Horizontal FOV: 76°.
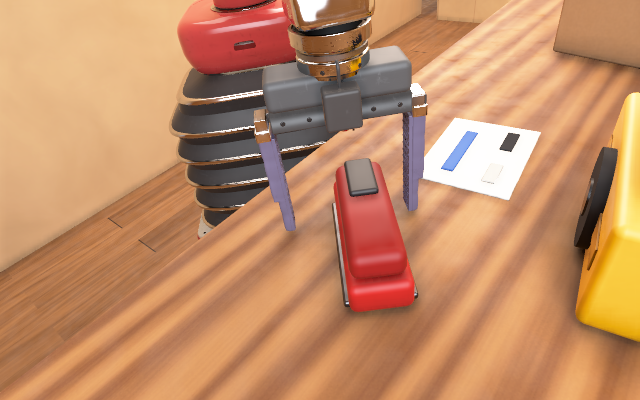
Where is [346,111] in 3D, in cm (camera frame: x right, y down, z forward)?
(2.2, -7.4, 34.1)

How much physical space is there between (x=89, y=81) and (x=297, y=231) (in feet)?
5.16

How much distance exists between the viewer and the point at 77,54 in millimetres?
1588

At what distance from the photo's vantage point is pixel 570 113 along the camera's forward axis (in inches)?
23.28

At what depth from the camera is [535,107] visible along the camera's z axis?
24.29 inches

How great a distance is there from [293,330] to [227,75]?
80.6 cm

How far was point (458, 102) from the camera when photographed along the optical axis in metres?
0.66

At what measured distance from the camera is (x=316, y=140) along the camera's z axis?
3.596 feet

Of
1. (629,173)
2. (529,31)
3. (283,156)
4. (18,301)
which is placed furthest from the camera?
(18,301)

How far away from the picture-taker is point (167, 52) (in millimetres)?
1867

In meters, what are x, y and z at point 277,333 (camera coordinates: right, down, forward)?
(-0.039, 0.121, 0.371)

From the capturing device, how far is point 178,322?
0.40 meters

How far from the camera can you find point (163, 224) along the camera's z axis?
172.6 cm

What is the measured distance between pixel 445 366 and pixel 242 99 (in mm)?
842

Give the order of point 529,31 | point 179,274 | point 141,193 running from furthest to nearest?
point 141,193 → point 529,31 → point 179,274

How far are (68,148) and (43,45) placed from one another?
15.62 inches

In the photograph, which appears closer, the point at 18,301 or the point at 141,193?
the point at 18,301

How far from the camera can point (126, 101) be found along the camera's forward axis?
1.79 metres

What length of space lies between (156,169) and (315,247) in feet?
5.81

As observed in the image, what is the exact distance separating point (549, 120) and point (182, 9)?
1.76 m

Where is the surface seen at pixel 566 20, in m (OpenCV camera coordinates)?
(0.433, -0.316, 0.718)

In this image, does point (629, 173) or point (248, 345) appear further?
point (248, 345)

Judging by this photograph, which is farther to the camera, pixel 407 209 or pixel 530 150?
pixel 530 150
